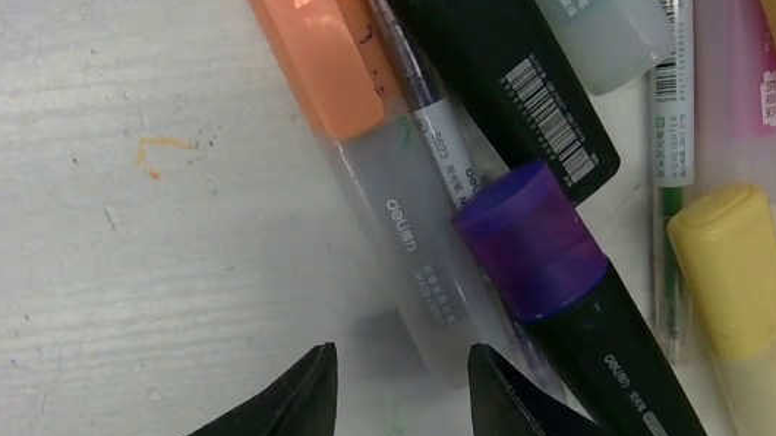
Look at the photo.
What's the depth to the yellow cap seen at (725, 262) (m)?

0.136

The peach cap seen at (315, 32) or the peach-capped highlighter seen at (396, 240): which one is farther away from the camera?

peach-capped highlighter

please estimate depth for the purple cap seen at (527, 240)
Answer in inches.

5.3

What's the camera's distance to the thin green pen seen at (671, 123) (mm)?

142

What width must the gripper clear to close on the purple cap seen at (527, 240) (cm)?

2.6

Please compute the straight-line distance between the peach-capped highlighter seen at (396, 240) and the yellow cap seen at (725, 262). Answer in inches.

3.1

